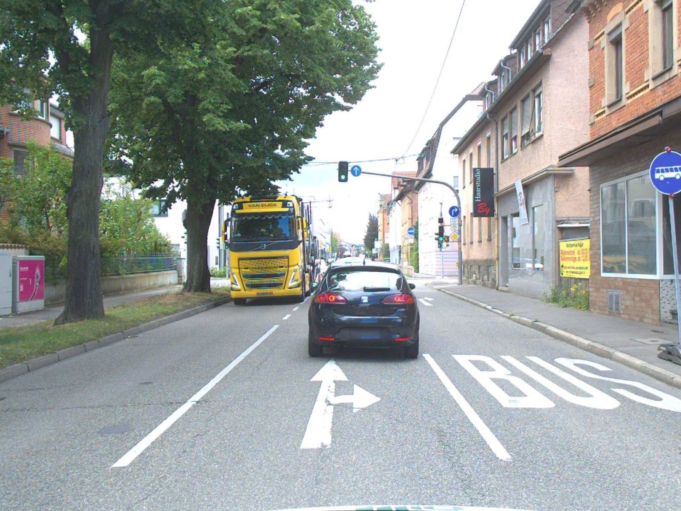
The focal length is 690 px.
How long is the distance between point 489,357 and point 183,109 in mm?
16681

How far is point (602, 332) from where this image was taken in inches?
514

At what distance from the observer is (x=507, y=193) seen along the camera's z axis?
2702 cm

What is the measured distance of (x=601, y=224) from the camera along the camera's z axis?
16.9m

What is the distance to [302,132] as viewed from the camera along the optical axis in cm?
2818

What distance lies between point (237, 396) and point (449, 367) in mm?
3364

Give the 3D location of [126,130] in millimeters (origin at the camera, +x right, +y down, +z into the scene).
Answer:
(-6392, -3584, 20906)

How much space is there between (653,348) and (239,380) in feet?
21.7

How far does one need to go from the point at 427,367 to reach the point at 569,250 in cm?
1177

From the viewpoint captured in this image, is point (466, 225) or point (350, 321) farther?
point (466, 225)

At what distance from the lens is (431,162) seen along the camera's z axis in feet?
170

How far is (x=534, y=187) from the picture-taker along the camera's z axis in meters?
23.1

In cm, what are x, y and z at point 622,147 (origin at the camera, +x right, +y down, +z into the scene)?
(609, -222, 1459)

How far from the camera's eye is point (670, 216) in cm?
1362

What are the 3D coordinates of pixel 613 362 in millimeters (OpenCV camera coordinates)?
(4292, 1601, 10618)

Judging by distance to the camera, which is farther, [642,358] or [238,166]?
[238,166]

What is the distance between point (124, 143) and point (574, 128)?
14.7 m

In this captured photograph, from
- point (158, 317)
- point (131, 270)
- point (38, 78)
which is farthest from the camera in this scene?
point (131, 270)

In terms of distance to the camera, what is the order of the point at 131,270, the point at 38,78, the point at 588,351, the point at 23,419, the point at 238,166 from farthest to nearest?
the point at 131,270 > the point at 238,166 > the point at 38,78 > the point at 588,351 > the point at 23,419

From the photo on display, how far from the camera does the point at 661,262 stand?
528 inches

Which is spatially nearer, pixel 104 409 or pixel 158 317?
pixel 104 409

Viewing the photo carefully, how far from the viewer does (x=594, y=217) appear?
17400mm

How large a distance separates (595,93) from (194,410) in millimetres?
14014
